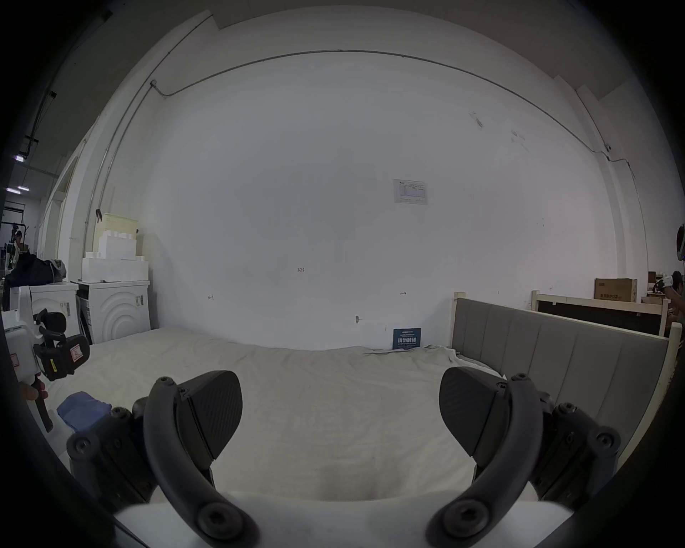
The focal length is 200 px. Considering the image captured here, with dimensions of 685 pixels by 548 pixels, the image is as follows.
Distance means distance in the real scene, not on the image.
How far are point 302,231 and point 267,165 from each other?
1.796 feet

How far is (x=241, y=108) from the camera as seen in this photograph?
119.7cm

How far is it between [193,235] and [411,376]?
1.608 meters

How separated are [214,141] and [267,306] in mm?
1410

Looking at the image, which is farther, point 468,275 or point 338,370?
point 468,275

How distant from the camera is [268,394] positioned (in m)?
0.601

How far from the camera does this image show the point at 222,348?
0.968 m

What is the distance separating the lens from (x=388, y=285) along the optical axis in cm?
117.8

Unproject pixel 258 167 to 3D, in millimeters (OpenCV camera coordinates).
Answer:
(-582, -737, 1191)

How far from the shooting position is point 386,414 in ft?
1.685

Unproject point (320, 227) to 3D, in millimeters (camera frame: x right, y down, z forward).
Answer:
(-133, -279, 1183)

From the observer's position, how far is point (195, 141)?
1.201 meters

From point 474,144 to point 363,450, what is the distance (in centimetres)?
190.4

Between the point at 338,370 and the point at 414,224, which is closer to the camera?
the point at 338,370

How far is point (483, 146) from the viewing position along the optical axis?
3.753 ft

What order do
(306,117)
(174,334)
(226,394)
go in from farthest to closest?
(306,117), (174,334), (226,394)

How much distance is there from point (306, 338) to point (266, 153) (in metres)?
1.267

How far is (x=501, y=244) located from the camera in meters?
1.155

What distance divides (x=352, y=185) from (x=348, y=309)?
0.758 metres

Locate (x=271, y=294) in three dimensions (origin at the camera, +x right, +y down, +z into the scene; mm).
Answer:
(-436, 119, 1183)

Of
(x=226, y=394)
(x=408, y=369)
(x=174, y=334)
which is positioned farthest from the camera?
(x=174, y=334)

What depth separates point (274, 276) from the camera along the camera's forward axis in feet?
3.886

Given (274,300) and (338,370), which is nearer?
(338,370)
